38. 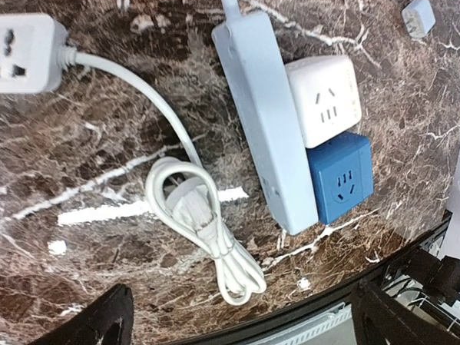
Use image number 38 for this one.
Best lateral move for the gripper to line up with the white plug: right.
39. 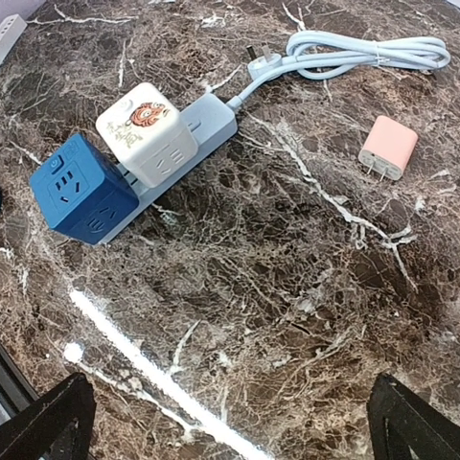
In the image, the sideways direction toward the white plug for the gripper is left.
